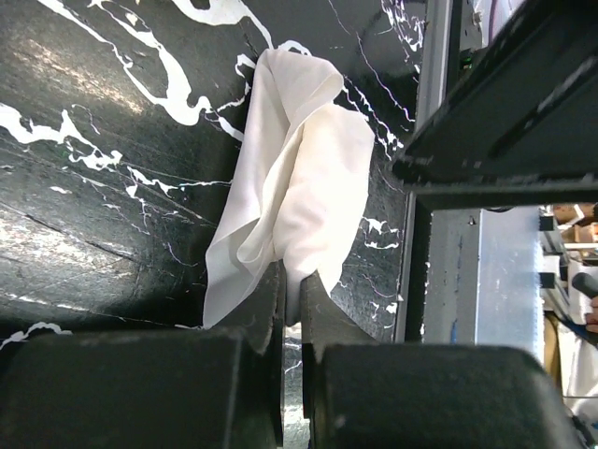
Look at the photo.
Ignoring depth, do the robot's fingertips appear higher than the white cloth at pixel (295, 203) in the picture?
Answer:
no
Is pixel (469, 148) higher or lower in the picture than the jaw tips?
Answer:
higher
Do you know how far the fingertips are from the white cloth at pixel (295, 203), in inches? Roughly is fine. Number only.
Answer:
1
